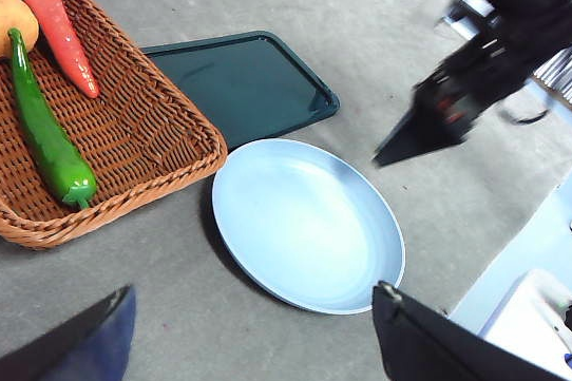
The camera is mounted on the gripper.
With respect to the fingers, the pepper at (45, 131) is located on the left.
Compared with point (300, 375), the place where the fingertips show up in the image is higher.
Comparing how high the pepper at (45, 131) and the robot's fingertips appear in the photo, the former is higher.
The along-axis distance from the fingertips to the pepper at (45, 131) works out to 25.9 centimetres.
